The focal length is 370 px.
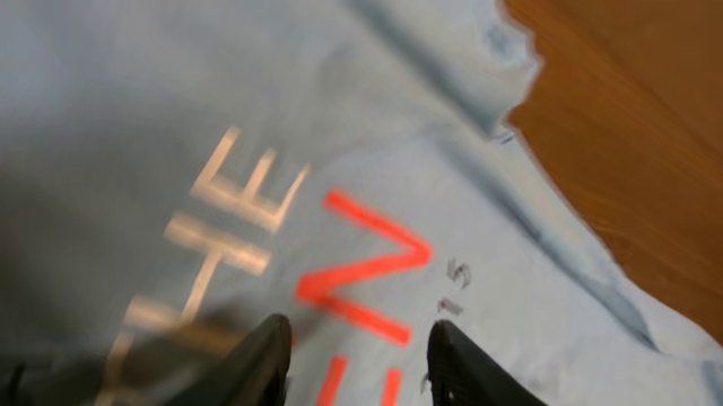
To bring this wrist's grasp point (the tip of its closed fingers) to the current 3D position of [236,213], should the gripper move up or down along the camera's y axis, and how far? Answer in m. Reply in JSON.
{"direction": "up", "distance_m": 0.031}

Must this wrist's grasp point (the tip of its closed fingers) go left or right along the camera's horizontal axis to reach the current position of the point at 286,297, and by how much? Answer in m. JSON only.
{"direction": "left", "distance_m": 0.024}

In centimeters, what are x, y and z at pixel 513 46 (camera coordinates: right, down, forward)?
(8.9, -9.3, 21.5)

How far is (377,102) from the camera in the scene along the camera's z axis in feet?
0.50

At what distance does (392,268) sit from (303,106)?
71mm

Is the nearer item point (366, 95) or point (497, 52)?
point (366, 95)

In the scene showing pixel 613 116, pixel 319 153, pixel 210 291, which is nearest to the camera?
pixel 210 291

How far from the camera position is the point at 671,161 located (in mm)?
340

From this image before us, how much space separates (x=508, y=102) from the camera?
190mm

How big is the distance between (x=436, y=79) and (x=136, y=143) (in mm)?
129

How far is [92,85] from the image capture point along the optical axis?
0.324 feet

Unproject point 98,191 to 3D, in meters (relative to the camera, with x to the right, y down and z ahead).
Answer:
(-0.070, -0.003, 0.097)

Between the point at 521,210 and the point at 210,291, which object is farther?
the point at 521,210

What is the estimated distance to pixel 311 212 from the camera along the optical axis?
0.13 m

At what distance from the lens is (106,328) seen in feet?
0.31

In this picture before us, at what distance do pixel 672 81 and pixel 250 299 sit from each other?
0.42 m

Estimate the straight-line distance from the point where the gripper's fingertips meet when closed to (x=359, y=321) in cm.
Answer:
4.1

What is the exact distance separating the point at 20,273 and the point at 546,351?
0.720ft

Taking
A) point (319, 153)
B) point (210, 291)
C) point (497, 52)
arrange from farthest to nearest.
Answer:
point (497, 52)
point (319, 153)
point (210, 291)

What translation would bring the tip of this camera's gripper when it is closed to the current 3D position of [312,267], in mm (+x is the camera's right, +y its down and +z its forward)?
(-16, -11, 32)

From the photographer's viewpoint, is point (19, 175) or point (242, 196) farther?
point (242, 196)

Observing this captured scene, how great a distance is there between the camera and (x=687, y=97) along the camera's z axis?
0.35 m

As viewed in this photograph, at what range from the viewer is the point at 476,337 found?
0.17 m

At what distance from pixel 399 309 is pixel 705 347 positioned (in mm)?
334

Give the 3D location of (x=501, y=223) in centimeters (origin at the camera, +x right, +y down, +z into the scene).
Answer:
(7.1, 1.0, 18.8)

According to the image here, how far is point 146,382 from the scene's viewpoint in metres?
0.10

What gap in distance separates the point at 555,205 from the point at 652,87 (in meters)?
0.23
